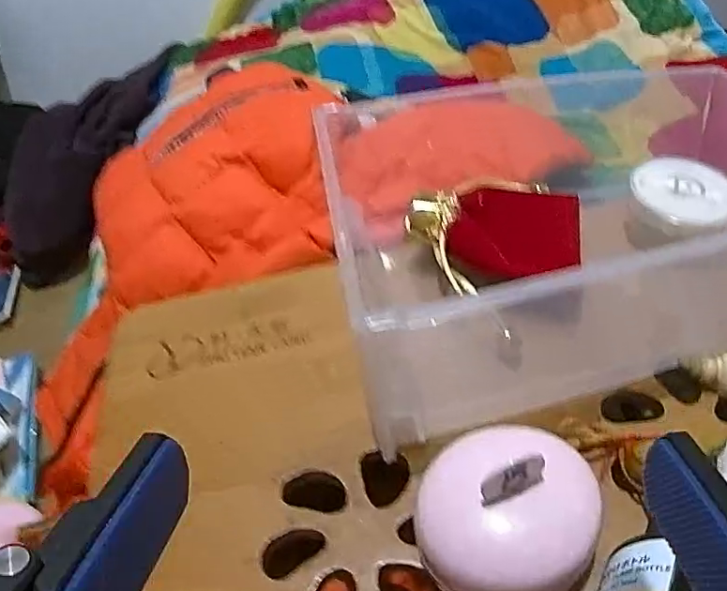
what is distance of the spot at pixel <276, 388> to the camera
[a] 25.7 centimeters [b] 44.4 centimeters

a

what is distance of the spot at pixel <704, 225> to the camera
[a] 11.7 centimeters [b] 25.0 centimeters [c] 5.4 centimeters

b

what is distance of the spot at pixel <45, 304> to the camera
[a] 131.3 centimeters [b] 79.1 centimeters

b

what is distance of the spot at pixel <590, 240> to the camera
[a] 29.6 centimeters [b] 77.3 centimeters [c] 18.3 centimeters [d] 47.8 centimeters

a

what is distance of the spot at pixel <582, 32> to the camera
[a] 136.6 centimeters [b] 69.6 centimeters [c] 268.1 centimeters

b

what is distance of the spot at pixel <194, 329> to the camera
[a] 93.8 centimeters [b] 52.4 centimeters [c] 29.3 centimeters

c

